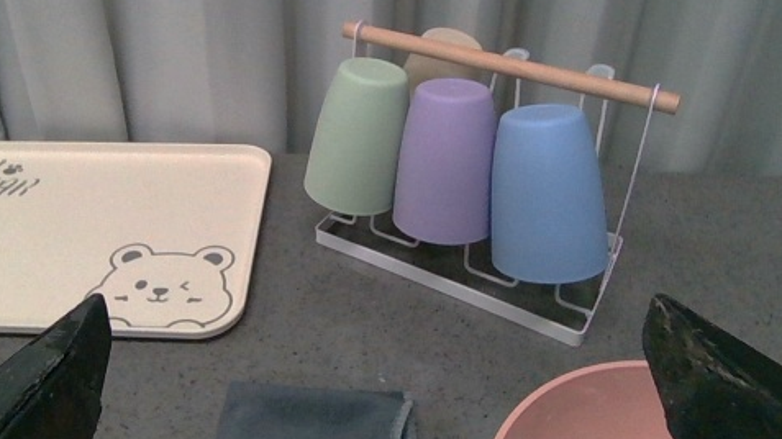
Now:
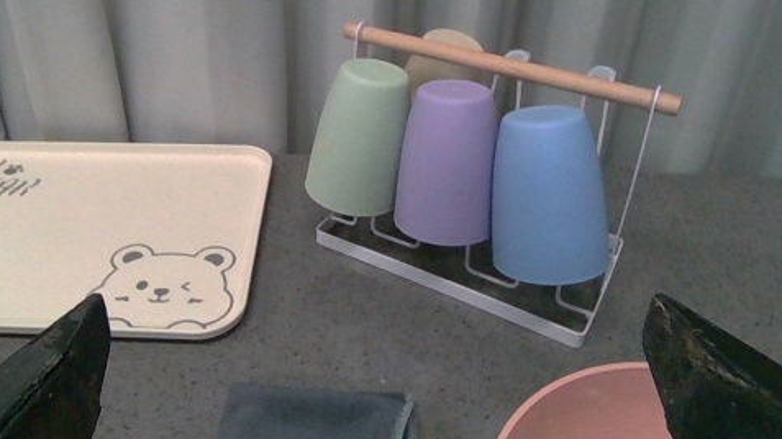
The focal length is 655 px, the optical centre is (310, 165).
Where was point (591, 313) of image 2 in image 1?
[590, 312]
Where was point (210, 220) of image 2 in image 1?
[209, 219]
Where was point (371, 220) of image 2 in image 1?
[370, 219]
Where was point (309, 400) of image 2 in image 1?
[307, 399]
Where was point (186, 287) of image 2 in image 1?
[185, 286]
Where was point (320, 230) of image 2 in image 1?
[319, 229]
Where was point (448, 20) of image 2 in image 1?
[447, 19]
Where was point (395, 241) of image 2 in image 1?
[394, 240]
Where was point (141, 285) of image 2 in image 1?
[140, 285]
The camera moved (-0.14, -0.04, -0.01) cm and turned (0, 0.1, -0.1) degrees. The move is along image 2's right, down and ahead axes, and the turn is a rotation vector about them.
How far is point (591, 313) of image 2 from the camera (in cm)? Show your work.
In image 1: (590, 312)
Lens distortion: small
Without the rotation = (590, 312) rotated by (0, -0.1, 0.1) degrees = (588, 312)
Disparity in x = 588 - 591 = -3 px, too small to triangulate
Depth ≈ 48.2 cm
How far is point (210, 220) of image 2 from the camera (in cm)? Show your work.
In image 1: (209, 219)
Lens distortion: small
Without the rotation = (209, 219) rotated by (0, -0.1, 0.1) degrees = (208, 219)
Disparity in x = 208 - 210 = -2 px, too small to triangulate
Depth ≈ 60.1 cm
